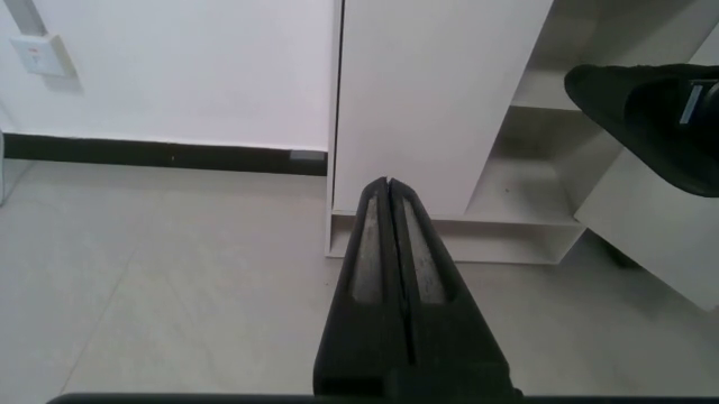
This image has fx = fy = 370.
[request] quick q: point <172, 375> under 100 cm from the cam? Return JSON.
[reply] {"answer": true}
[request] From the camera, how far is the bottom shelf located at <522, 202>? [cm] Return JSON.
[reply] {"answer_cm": 64.0}
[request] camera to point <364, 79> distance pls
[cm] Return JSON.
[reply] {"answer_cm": 42.7}
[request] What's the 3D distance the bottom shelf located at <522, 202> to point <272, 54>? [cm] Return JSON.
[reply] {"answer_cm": 51.5}
